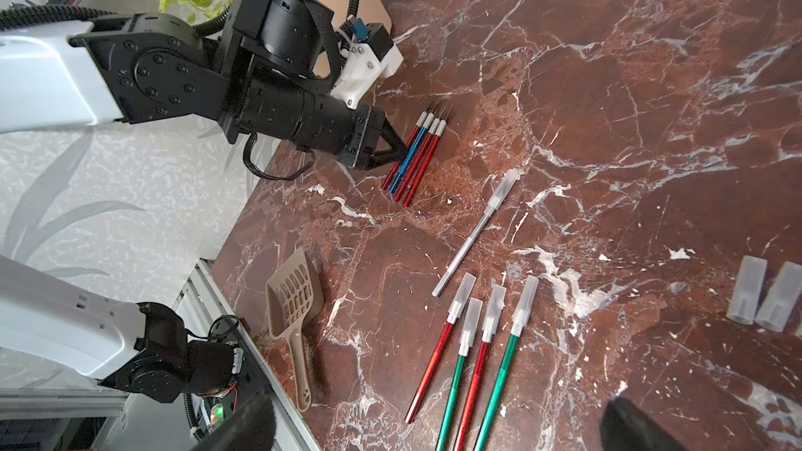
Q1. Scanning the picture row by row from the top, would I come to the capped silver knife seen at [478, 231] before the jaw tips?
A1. yes

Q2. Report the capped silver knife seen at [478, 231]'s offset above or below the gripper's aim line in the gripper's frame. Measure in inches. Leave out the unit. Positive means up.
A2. -3.0

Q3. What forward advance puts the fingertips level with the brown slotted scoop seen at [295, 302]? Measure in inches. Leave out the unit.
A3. 12.1

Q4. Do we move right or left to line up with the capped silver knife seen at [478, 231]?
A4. right

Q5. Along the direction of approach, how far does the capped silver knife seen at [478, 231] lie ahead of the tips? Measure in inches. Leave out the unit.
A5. 9.5

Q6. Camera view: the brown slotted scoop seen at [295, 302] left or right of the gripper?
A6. left

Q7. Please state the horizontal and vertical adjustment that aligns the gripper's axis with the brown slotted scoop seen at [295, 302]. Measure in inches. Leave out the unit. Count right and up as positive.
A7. -7.8, -8.6

